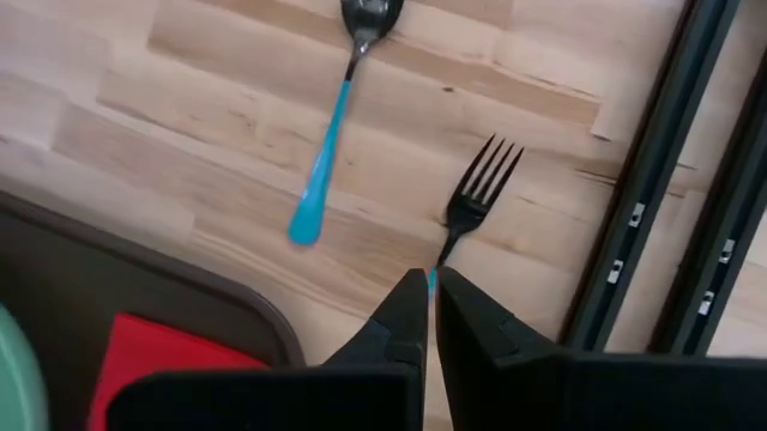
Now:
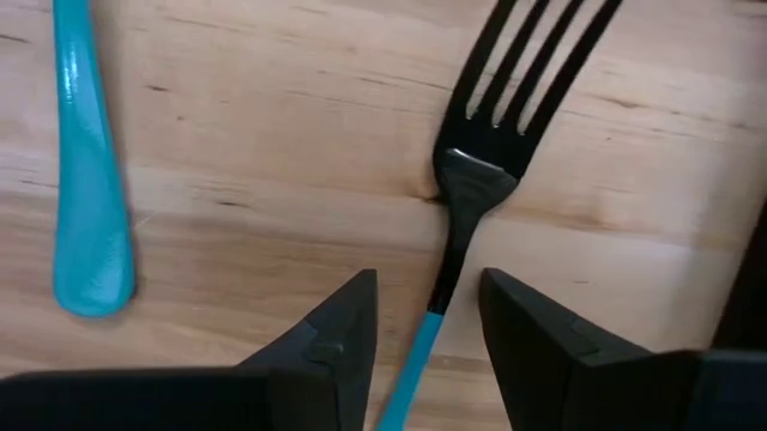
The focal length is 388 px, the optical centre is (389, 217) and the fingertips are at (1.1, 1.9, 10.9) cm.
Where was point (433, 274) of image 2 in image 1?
[437, 256]
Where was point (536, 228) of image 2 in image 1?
[485, 245]
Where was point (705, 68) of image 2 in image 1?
[563, 193]
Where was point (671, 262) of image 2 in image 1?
[545, 273]
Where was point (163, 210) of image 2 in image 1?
[337, 207]
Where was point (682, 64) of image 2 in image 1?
[553, 189]
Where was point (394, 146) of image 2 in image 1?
[433, 200]
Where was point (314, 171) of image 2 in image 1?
[399, 204]
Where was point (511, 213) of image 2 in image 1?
[475, 236]
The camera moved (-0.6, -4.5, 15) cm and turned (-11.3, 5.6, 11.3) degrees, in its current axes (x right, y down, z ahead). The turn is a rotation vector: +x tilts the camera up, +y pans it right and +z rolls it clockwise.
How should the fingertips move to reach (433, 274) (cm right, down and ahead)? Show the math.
Match in image 1: (437, 256)
Lens distortion: small
With the camera's turn undone = (437, 256) rotated by (11.3, -5.6, -11.3) degrees = (398, 173)
Disparity in y = 173 - 274 = -101 px
Pixels from centre = 173 - 217 = -44 px
Depth = (focal length * move down - pixels from centre * move ahead) / disparity = (388 * (-4.5) - (-44) * 15) / (-101) = (-1746 - (-660)) / (-101) = -1086 / (-101) = 10.8 cm
Right of the camera = (x - centre x) * depth / focal length = (433 - 389) * 10.8 / 388 = 1.2 cm
Down from the camera = (y - centre y) * depth / focal length = (274 - 217) * 10.8 / 388 = 1.6 cm
From the fingertips = (right, down, depth) - fingertips = (1.2, 1.6, 10.8) - (1.1, 1.9, 10.9) = (0.1, -0.3, -0.1) cm
Between the fingers? yes
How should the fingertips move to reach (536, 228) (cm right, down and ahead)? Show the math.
Match in image 1: (485, 245)
Lens distortion: small
With the camera's turn undone = (485, 245) rotated by (11.3, -5.6, -11.3) degrees = (442, 153)
Disparity in x = 442 - 536 = -94 px
Pixels from centre = 442 - 389 = 53 px
Depth = (focal length * move right - pixels from centre * move ahead) / disparity = (388 * (-0.6) - 53 * 15) / (-94) = (-232.8 - 795) / (-94) = -1027.8 / (-94) = 10.9 cm
Right of the camera = (x - centre x) * depth / focal length = (536 - 389) * 10.9 / 388 = 4.1 cm
Down from the camera = (y - centre y) * depth / focal length = (228 - 217) * 10.9 / 388 = 0.3 cm
From the fingertips = (right, down, depth) - fingertips = (4.1, 0.3, 10.9) - (1.1, 1.9, 10.9) = (3.0, -1.6, 0.0) cm
Between the fingers? maybe
